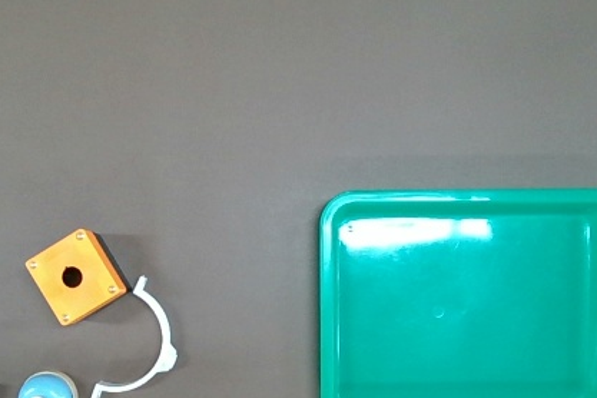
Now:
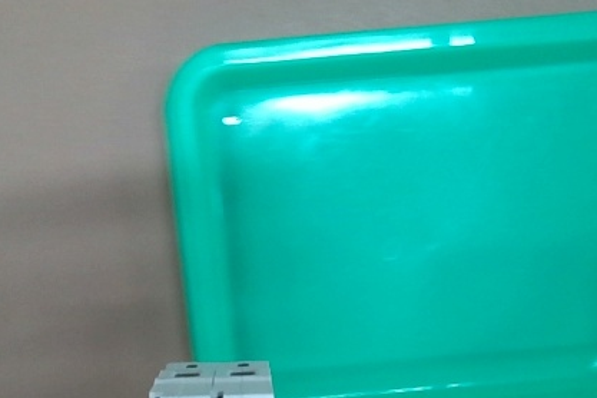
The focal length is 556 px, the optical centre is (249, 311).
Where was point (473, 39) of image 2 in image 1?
[484, 198]
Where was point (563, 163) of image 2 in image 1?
[539, 268]
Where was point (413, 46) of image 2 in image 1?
[452, 199]
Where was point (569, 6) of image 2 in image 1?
[536, 185]
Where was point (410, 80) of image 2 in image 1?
[450, 217]
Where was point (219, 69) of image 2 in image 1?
[349, 203]
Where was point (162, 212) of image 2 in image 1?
[305, 279]
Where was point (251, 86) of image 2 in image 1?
[362, 214]
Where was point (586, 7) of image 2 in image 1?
[545, 186]
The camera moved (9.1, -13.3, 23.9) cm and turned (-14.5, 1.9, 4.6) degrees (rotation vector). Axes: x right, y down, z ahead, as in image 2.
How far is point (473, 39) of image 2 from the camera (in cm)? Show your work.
Same point in image 1: (484, 198)
Lens distortion: small
Without the rotation = (484, 198) rotated by (14.5, -1.9, -4.6) degrees = (467, 23)
Shift in y = 23 − 39 = -16 px
Pixels from centre = 23 − 311 = -288 px
Depth = (focal length × move down − pixels from centre × move ahead) ÷ shift = (556 × (-13.3) − (-288) × 23.9) ÷ (-16) = (-7394.8 − (-6883.2)) ÷ (-16) = -511.6 ÷ (-16) = 32.0 cm
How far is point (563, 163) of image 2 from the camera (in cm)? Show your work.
Same point in image 1: (539, 268)
Lens distortion: small
Without the rotation = (539, 268) rotated by (14.5, -1.9, -4.6) degrees = (522, 98)
Shift in y = 98 − 163 = -65 px
Pixels from centre = 98 − 311 = -213 px
Depth = (focal length × move down − pixels from centre × move ahead) ÷ shift = (556 × (-13.3) − (-213) × 23.9) ÷ (-65) = (-7394.8 − (-5090.7)) ÷ (-65) = -2304.1 ÷ (-65) = 35.4 cm
